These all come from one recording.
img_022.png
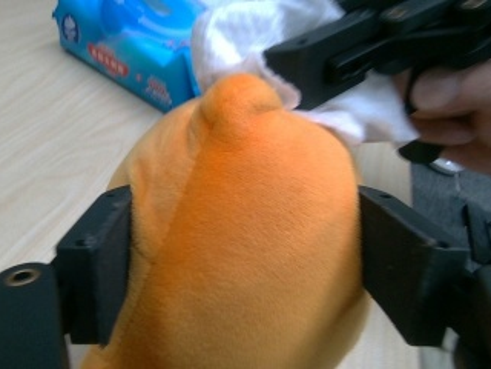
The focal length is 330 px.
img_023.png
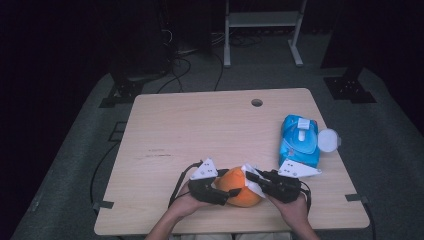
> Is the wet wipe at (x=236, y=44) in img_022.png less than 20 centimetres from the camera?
Yes.
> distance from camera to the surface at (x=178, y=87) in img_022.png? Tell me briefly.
Looks like 26.8 centimetres.
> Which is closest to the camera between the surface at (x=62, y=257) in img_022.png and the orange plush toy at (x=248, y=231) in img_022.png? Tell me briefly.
The surface at (x=62, y=257) in img_022.png, I think.
